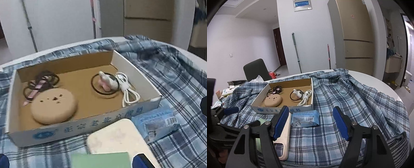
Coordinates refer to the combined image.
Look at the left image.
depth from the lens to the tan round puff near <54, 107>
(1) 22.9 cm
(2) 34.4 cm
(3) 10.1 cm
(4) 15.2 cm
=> (1) 22.9 cm
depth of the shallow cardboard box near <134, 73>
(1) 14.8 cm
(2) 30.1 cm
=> (2) 30.1 cm
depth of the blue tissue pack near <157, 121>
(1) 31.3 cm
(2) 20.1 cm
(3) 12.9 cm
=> (2) 20.1 cm
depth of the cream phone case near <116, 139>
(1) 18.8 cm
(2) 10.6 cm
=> (1) 18.8 cm
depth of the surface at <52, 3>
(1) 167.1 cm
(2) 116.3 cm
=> (2) 116.3 cm
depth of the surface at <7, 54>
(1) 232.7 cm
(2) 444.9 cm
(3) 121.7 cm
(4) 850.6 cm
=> (1) 232.7 cm
